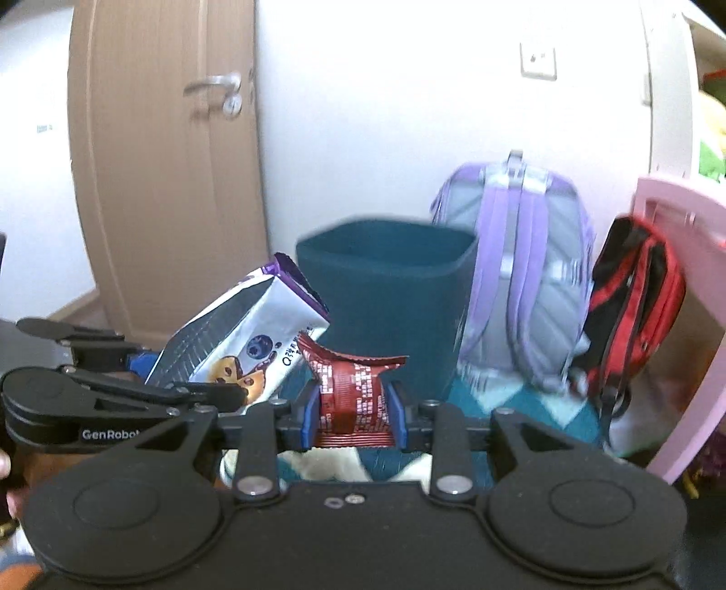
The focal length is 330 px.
The camera depth at the spot at (279, 300) is 19.7 cm.
The difference in camera distance, the spot at (447, 167) minus the spot at (243, 369), is 49.3 cm.
Looking at the spot at (510, 312) and the spot at (207, 294), the one further back is the spot at (207, 294).
Relative to the camera, the spot at (546, 279) sits at a depth of 54.8 cm.
The spot at (502, 376) sits 58.8 cm from the camera.
